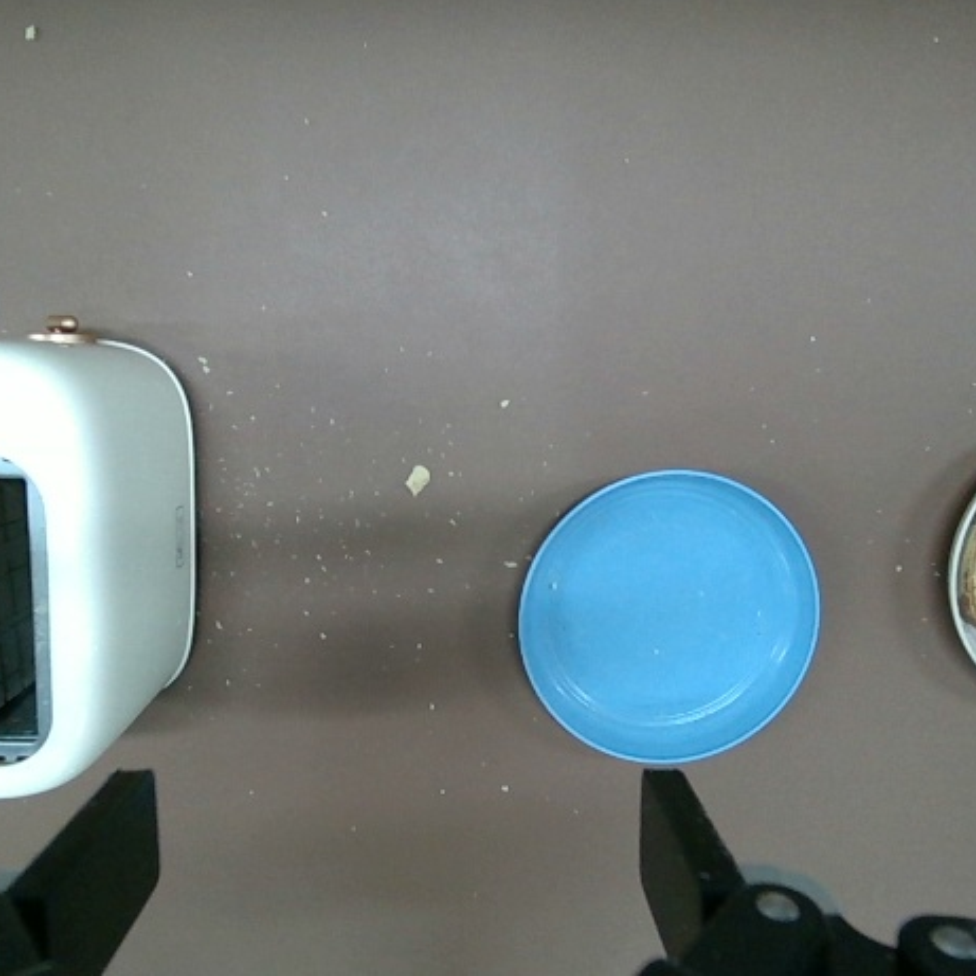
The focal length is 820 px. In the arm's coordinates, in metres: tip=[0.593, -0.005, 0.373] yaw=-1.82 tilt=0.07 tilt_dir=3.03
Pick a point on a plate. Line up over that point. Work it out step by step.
Plate: at (670, 593)
Going straight down, the gripper lands at: (432, 479)
Error right in the picture ≈ 0.158 m
Error up in the picture ≈ -0.081 m
Picture right, in the arm's axes = (cos(yaw), sin(yaw)) = (cos(-1.82), sin(-1.82)) = (-0.247, -0.969)
Picture up, in the arm's axes = (-sin(yaw), cos(yaw)) = (0.969, -0.247)
Move = error right * picture right + error up * picture up = 0.158 * (-0.247, -0.969) + (-0.081) * (0.969, -0.247) = (-0.118, -0.133) m
Goal = tip + move = (0.593, -0.005) + (-0.118, -0.133) = (0.475, -0.138) m
Length of the move = sqrt((-0.118)^2 + (-0.133)^2) = 0.178 m
Lined up already (within 0.02 m)? 0.178 >= 0.02, so no
